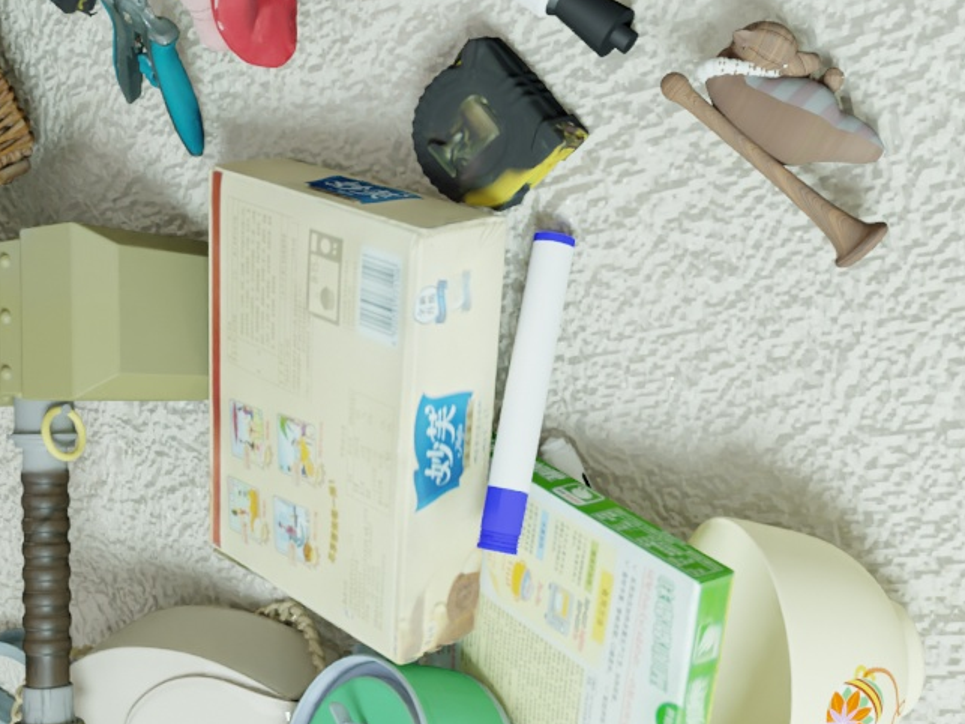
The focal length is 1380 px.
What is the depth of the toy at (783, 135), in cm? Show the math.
Edge pixels: (672, 72), (862, 258)
Real size ≈ 10.2 cm
Size in pixels = √((862 − 672)² + (258 − 72)²) = 266 px
Depth = focal length × real size ÷ size in pixels = 1380 × 10.2 ÷ 266 = 52.9 cm
